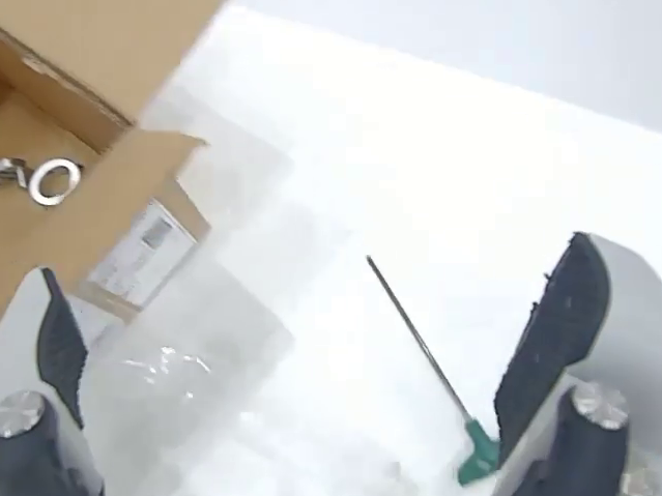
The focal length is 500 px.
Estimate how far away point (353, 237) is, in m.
0.432
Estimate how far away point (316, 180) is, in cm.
45.8
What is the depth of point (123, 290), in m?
0.385
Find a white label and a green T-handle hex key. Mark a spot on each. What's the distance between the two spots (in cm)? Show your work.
White label: at (143, 261), depth ≈ 38.3 cm
Green T-handle hex key: at (483, 462), depth ≈ 34.2 cm
Offset in the image plane ≈ 28.8 cm
Depth offset = 38.3 - 34.2 = 4.1 cm
Total distance = √(offset in the image plane² + depth offset²) = √(28.8² + 4.1²) = 29.1 cm
